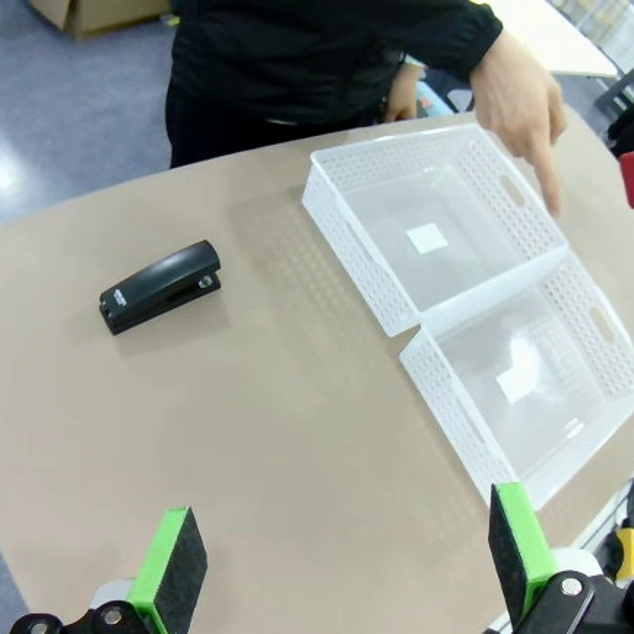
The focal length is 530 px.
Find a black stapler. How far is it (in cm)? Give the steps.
Position in the image: (181, 276)
Edge pixels: (101, 313), (218, 261)
Apparent size = √((218 - 101)² + (313 - 261)²) = 128 px
Physical size ≈ 11.7 cm
Distance from the camera = focal length · physical size / apparent size = 530 · 11.7 / 128 = 48.4 cm
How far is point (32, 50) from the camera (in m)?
1.76
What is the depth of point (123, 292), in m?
0.45
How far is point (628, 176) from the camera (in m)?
0.53
